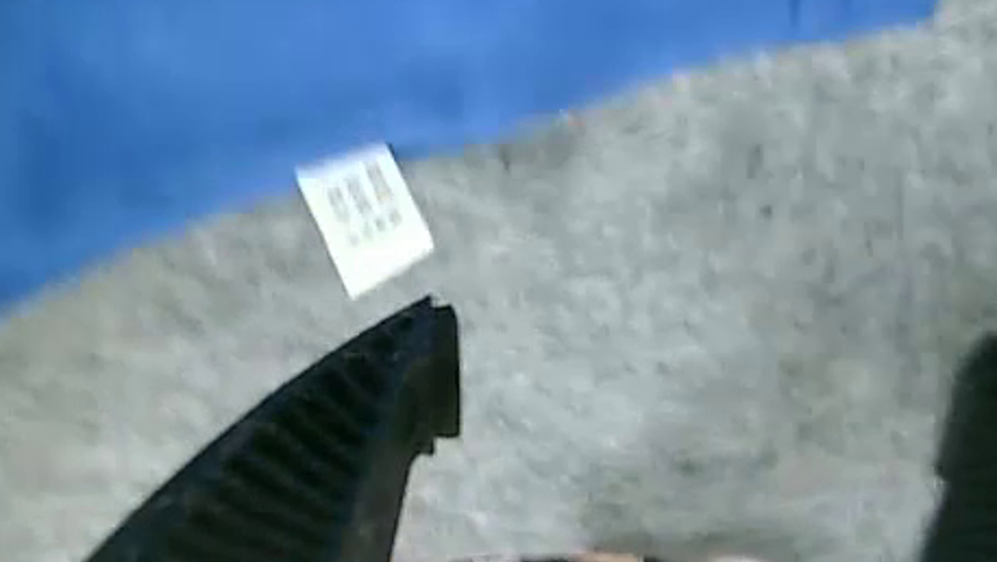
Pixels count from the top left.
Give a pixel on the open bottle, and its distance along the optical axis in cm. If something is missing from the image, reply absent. absent
